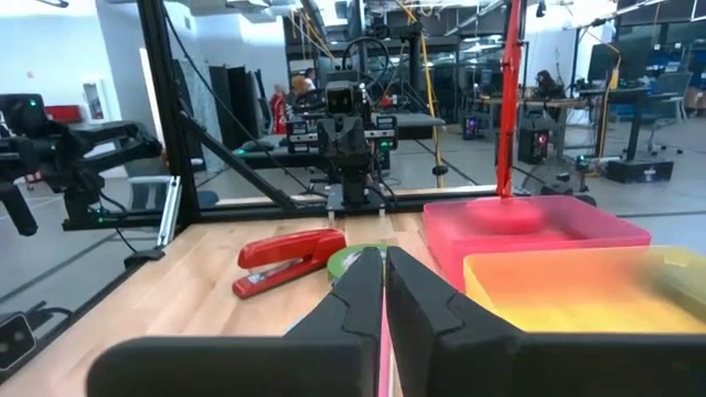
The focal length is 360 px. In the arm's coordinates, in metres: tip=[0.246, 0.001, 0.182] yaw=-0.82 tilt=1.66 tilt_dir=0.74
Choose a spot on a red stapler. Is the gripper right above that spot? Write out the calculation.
Red stapler: pixel (305, 248)
Spot straight below the gripper: below the image
Error right in the image ≈ -0.081 m
Error up in the image ≈ 0.382 m
Image right, in the arm's axes = (cos(yaw), sin(yaw)) = (cos(-0.82), sin(-0.82)) = (0.682, -0.731)
Image up, in the arm's axes = (-sin(yaw), cos(yaw)) = (0.731, 0.682)
Move = error right × image right + error up × image up = -0.081 × (0.682, -0.731) + 0.382 × (0.731, 0.682) = (0.224, 0.320) m
Target = tip + move = (0.246, 0.001) + (0.224, 0.320) = (0.470, 0.321) m
Distance to move = √(0.224² + 0.320²) = 0.391 m
Lined up (within 0.02 m)? 0.391 ≥ 0.02, so no
